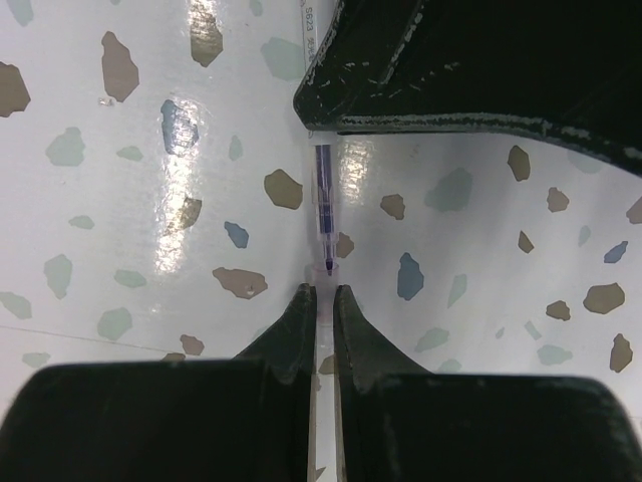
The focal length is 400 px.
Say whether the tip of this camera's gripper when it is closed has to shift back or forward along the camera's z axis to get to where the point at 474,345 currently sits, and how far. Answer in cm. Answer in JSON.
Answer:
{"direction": "forward", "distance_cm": 2.1}

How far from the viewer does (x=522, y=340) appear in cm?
17.2

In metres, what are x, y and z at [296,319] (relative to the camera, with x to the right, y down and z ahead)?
(-0.009, 0.020, 0.108)

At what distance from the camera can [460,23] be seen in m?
0.081

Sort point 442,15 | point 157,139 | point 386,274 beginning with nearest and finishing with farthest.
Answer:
point 442,15 < point 157,139 < point 386,274

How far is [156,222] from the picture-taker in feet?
0.477

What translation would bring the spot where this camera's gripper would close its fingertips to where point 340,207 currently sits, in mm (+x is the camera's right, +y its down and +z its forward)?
(6, -33, 1)

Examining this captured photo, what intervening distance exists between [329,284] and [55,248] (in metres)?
0.103

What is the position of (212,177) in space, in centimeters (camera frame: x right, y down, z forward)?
(-4.2, -2.5, 14.3)

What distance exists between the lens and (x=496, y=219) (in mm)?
157

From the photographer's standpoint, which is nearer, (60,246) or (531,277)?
(60,246)

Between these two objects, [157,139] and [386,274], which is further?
[386,274]

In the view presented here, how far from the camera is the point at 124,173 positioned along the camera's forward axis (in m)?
0.140

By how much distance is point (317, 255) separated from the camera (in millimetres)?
154

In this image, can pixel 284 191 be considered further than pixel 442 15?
Yes

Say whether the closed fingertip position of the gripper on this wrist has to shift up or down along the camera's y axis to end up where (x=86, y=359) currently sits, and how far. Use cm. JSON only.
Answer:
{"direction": "down", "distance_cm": 2.7}

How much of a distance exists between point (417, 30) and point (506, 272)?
11.0 centimetres

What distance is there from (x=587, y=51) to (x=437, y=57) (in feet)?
0.105

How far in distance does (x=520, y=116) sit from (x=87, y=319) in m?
0.161

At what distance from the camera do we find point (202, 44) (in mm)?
131

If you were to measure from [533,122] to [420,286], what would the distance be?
101mm

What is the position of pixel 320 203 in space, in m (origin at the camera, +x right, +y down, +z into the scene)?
(-0.003, -0.016, 0.147)

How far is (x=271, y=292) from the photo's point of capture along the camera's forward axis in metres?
0.156

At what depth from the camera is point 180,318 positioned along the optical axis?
156mm

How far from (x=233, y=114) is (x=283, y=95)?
0.062 ft

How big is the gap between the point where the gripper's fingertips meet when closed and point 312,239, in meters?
0.022

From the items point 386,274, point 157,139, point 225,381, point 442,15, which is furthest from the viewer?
point 386,274
